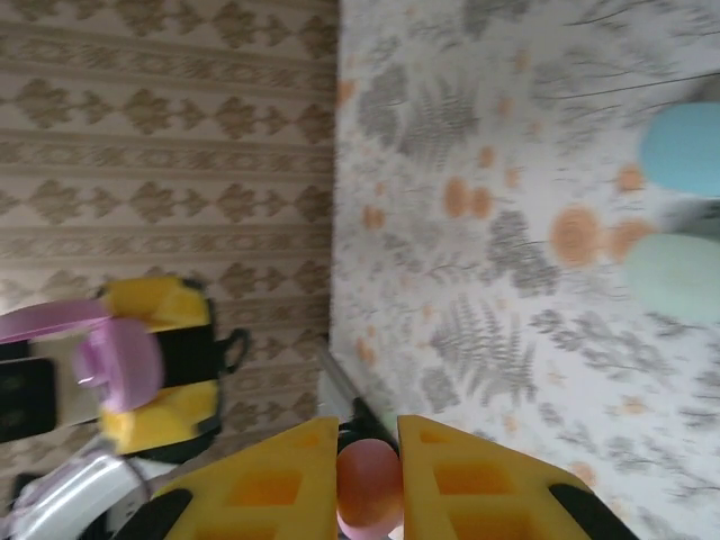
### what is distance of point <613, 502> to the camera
10.9 in

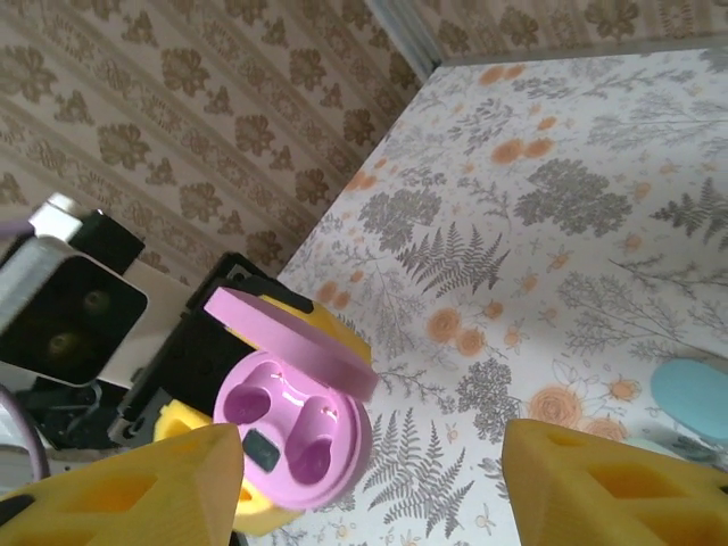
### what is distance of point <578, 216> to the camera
17.2 in

